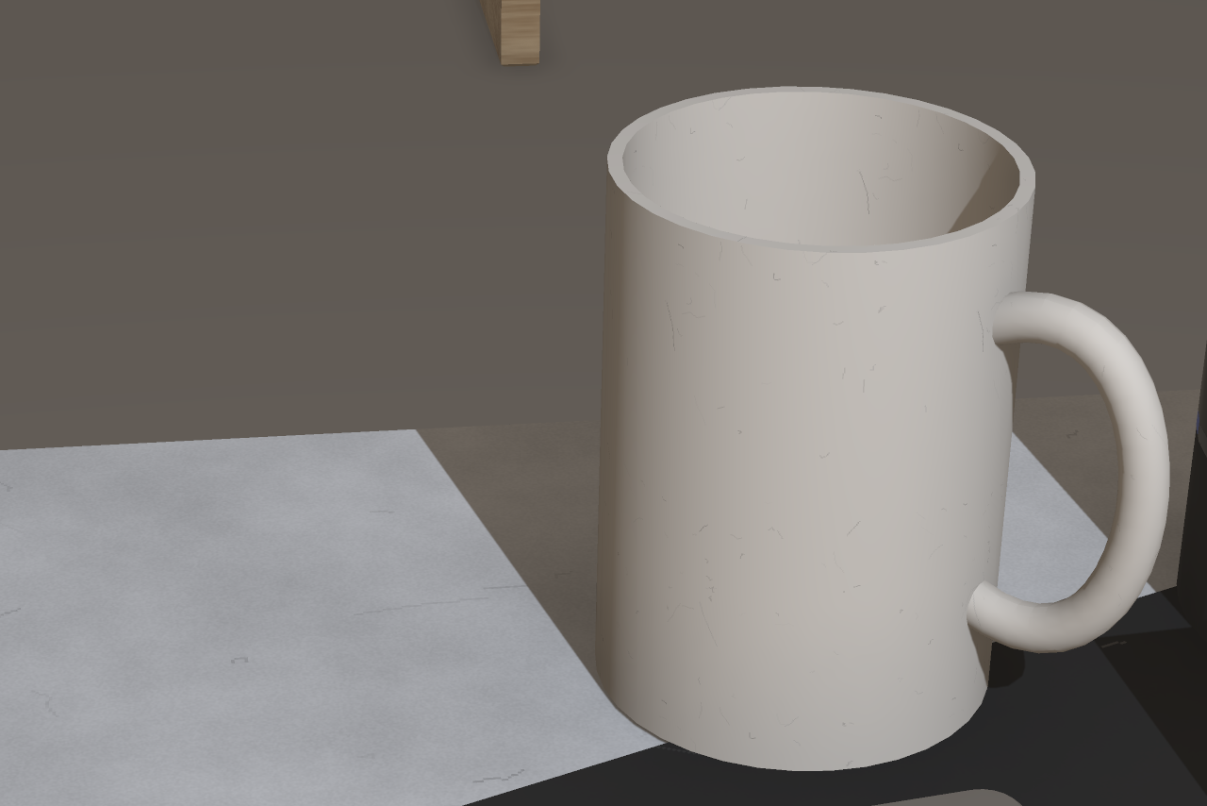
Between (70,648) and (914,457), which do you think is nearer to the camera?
(914,457)

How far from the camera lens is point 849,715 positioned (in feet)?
1.963

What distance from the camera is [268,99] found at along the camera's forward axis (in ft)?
10.419

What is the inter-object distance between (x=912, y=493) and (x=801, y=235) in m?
0.081

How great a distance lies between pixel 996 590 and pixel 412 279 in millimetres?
2198

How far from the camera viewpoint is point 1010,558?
0.683 metres

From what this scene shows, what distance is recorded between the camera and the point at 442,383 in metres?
2.597

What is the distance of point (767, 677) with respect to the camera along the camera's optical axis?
23.39 inches

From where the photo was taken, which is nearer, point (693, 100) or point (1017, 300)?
point (1017, 300)

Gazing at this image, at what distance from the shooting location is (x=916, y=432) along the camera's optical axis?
0.573 metres

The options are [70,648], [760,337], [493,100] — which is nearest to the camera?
[760,337]

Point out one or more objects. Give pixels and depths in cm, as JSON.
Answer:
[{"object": "mug", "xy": [831, 426], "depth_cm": 56.8}]

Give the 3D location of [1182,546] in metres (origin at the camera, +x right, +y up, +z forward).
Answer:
(0.128, -0.032, 0.664)

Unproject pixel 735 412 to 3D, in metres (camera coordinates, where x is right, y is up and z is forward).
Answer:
(0.025, -0.002, 0.570)

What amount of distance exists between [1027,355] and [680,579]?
6.925 feet

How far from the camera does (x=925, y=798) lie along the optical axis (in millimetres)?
575

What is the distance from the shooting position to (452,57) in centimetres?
329.9
